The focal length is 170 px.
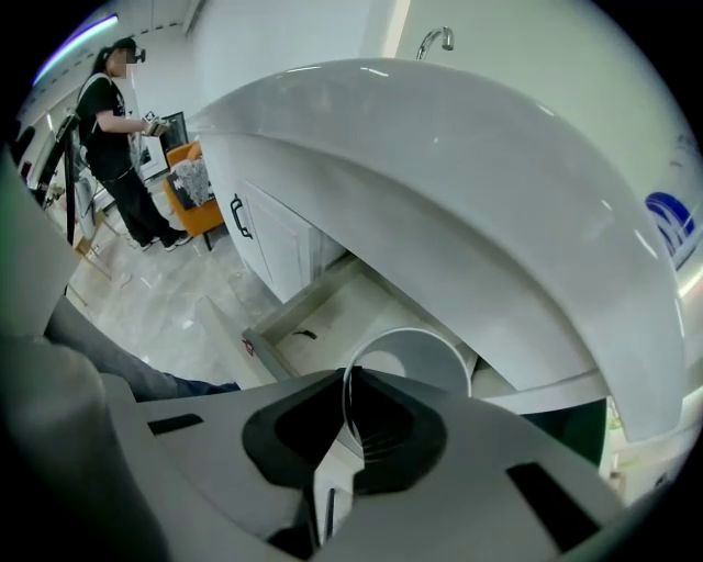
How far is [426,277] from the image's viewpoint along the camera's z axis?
0.121 metres

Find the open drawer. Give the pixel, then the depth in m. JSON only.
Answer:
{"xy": [326, 310], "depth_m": 0.270}

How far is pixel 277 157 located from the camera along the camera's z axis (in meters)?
0.151

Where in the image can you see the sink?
(462, 186)

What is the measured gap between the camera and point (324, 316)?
0.264 m

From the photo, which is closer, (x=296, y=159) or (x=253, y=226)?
(x=296, y=159)

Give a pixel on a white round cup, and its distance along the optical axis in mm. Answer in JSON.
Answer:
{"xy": [423, 357], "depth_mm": 120}

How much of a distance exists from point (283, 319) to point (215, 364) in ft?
2.346

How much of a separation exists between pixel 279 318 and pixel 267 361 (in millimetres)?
59

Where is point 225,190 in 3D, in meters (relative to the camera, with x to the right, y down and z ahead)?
(-0.367, -0.281, 0.366)

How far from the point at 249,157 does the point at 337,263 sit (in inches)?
8.67

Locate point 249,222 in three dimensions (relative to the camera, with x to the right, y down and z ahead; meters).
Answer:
(-0.255, -0.161, 0.354)

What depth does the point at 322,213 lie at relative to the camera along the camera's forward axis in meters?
0.162

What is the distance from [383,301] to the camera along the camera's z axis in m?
0.296

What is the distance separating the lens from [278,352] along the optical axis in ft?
0.669

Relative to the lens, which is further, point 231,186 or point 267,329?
point 231,186

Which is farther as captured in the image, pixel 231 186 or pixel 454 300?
pixel 231 186

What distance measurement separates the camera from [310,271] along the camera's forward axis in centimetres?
26.6

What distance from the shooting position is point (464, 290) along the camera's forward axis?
0.336 feet
